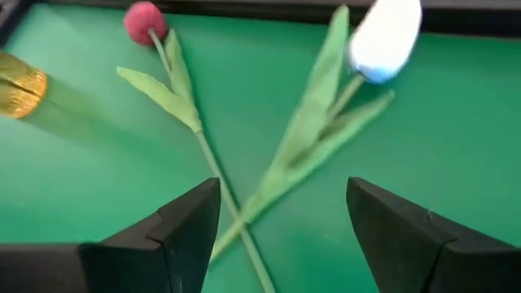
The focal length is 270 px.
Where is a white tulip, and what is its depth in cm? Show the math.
Location: (383, 37)
Endpoints: (362, 21), (411, 52)
Apparent size = sqrt((411 - 362)**2 + (52 - 21)**2) = 58 px
True size ~ 3.2 cm
Distance from the camera = focal length * true size / apparent size = 270 * 3.2 / 58 = 14.9 cm
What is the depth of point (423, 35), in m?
0.164
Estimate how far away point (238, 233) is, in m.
0.167
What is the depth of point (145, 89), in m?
0.242
